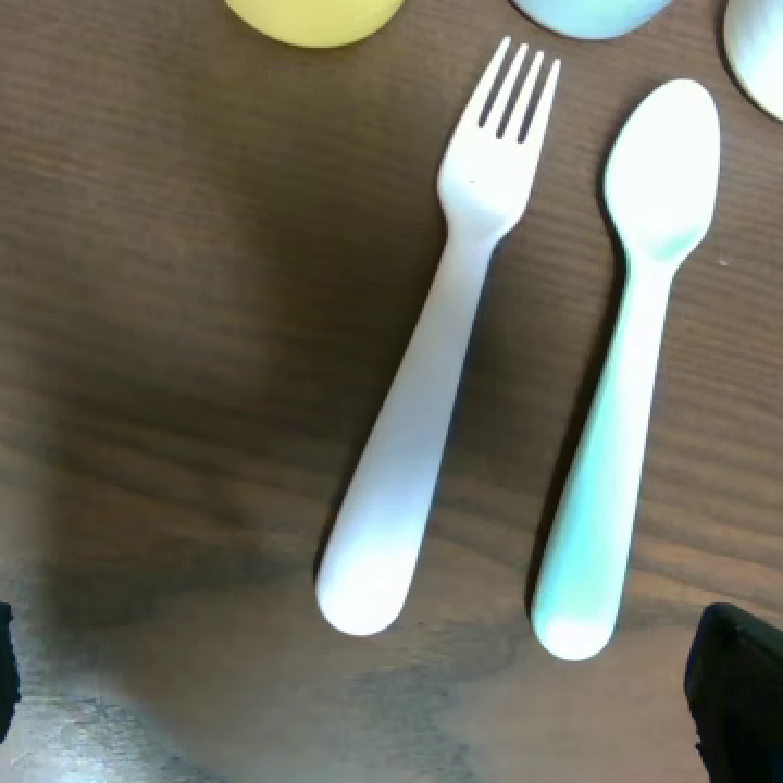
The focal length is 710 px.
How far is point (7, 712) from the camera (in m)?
0.097
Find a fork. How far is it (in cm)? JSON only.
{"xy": [494, 155], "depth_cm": 19.3}
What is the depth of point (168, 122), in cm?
18.5
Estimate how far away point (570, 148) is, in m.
0.202
